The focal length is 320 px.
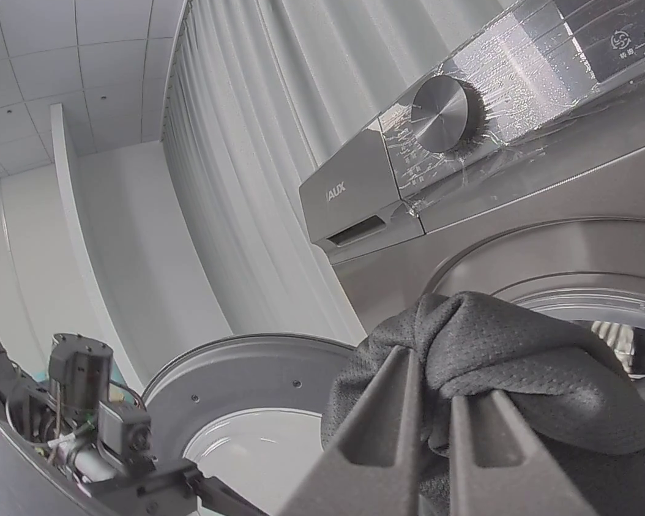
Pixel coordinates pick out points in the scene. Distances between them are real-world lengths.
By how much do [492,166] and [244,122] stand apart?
173.0 cm

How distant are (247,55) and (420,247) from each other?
62.93 inches

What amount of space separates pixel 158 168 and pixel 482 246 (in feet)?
15.409

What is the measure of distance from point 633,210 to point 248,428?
17.62 inches

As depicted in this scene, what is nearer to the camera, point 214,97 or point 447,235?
point 447,235

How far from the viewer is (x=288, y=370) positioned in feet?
1.258

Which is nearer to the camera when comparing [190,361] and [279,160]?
[190,361]

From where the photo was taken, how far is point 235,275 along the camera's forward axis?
2.904 metres

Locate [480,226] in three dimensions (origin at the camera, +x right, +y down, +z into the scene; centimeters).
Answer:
(12.4, -2.2, 23.1)

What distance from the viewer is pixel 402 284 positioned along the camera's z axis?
1.160 feet

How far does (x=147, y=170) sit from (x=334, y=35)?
13.017 feet

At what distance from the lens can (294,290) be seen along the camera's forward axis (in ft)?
6.283

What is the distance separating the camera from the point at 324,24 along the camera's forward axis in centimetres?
94.2

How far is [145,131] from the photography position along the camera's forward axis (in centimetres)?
392.3

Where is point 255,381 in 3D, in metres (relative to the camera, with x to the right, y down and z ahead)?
(-0.082, 0.144, 0.388)

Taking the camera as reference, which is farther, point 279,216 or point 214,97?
point 214,97

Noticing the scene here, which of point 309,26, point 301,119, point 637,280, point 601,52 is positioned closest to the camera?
point 601,52

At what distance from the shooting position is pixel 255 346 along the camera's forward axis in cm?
39.6

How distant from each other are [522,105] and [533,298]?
6.27 inches

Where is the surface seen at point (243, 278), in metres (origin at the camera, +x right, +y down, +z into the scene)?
(-0.638, 0.172, 2.708)

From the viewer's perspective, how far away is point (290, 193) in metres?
1.509

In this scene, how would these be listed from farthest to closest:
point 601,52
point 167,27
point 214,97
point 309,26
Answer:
1. point 167,27
2. point 214,97
3. point 309,26
4. point 601,52

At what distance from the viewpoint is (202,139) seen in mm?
2490
